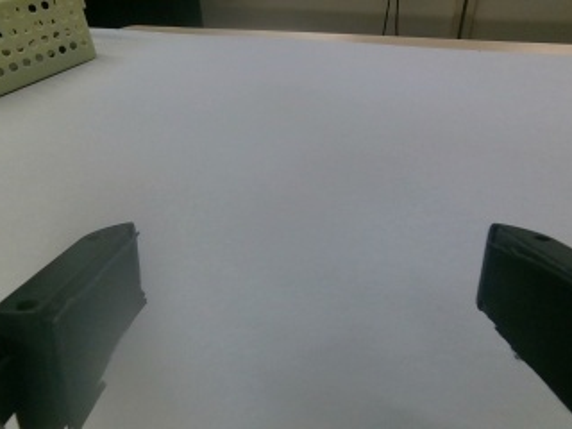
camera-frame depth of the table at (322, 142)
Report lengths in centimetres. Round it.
26 centimetres.
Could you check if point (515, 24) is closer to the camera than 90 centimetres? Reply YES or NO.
NO.
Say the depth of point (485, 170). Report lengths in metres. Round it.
0.22 metres.
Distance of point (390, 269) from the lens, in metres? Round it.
0.17 metres.
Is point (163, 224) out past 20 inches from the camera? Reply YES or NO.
NO.
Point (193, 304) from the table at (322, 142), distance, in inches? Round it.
6 inches.
